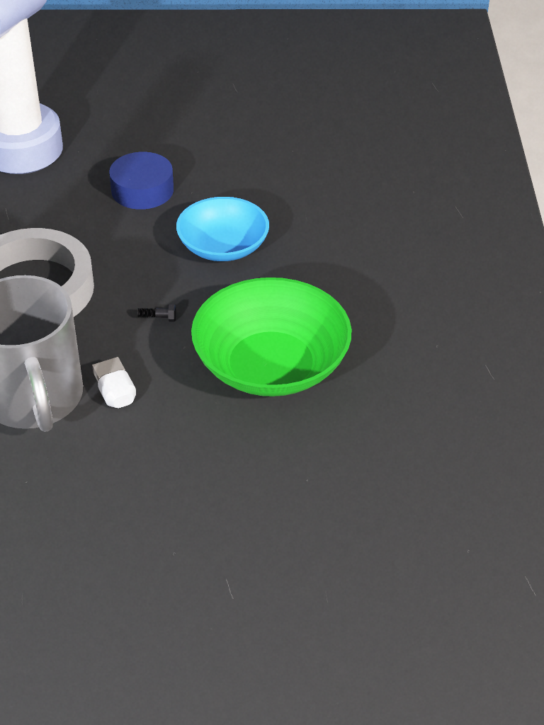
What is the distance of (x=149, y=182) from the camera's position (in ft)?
3.717

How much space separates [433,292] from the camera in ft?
3.493

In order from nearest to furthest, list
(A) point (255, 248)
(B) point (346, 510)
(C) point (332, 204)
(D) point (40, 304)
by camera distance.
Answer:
(B) point (346, 510) < (D) point (40, 304) < (A) point (255, 248) < (C) point (332, 204)

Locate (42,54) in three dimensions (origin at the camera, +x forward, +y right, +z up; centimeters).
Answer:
(132.5, -23.9, 32.2)

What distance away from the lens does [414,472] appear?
3.034 ft

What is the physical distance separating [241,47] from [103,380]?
51.7 cm

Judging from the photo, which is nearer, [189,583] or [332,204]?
[189,583]

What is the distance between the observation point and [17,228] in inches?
44.14

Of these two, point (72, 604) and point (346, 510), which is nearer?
point (72, 604)

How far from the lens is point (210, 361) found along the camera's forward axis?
0.978 metres

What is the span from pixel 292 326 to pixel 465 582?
26.7 centimetres

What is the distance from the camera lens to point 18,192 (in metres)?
1.157

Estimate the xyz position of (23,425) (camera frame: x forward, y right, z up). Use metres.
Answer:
(0.951, -0.186, -0.047)

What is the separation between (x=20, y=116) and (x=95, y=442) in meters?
0.362

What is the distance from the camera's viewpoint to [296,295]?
40.17 inches

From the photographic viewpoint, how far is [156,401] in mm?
974

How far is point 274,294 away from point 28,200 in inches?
10.68
